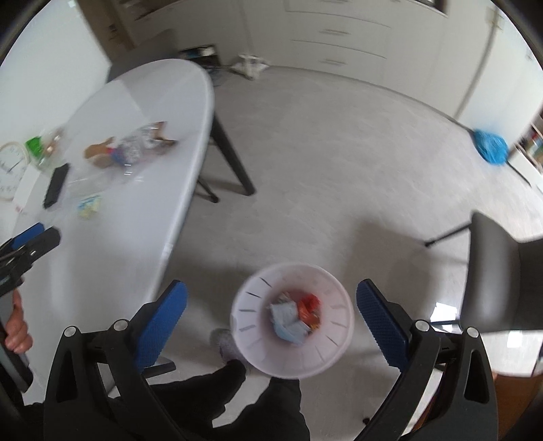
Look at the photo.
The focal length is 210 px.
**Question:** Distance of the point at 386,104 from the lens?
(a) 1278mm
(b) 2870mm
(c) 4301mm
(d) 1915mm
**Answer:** a

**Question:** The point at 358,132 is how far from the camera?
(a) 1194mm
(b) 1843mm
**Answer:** a

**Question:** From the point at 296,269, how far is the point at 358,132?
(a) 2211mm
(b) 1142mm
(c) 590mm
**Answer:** b

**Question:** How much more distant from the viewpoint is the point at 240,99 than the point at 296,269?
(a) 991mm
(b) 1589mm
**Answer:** a

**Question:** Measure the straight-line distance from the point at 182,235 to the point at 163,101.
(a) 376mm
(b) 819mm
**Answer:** b

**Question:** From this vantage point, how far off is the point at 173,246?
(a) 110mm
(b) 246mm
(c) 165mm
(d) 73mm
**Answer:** b

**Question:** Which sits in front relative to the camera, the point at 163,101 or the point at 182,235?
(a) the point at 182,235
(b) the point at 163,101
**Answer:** b

